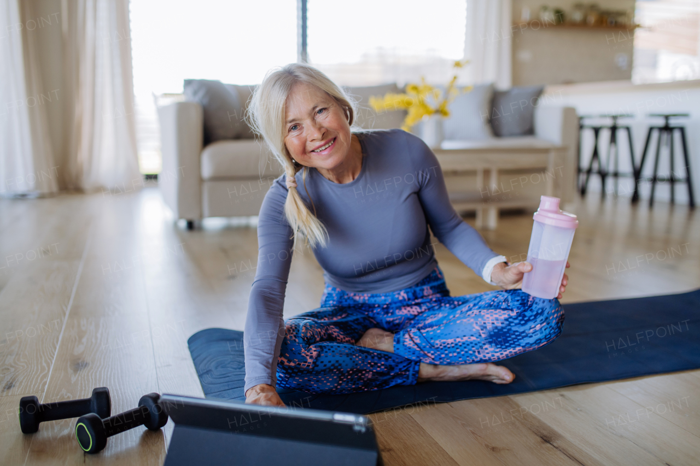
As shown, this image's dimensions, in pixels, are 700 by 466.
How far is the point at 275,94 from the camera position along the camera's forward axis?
105 centimetres

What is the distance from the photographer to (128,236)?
2842 millimetres

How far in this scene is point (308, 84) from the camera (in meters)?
1.06

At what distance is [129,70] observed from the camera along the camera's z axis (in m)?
4.52

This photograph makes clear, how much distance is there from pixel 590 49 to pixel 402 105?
4.22 metres

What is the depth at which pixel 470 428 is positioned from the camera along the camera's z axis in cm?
102

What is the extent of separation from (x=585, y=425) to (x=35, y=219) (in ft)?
10.6

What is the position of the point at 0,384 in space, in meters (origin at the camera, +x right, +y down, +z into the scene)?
(-0.77, 0.33, 1.19)

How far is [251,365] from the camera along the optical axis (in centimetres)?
91

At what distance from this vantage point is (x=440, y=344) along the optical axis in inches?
44.8

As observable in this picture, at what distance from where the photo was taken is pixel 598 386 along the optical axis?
3.91 feet

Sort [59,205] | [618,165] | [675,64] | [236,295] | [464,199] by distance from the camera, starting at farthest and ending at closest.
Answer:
[675,64], [618,165], [59,205], [464,199], [236,295]

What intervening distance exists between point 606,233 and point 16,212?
3563mm

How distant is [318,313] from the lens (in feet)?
4.09

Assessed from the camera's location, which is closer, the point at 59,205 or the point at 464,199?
the point at 464,199

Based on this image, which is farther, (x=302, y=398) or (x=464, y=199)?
(x=464, y=199)

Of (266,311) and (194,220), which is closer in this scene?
(266,311)

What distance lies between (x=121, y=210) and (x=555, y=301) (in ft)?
10.8

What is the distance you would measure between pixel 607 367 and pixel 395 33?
15.1 ft

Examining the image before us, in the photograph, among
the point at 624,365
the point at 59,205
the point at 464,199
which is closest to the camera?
the point at 624,365

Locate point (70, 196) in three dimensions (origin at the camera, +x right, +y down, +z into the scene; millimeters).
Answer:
(-2183, -282, 4250)

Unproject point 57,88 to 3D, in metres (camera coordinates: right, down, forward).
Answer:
(-2.43, -1.20, 4.50)

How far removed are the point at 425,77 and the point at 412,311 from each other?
15.1 feet
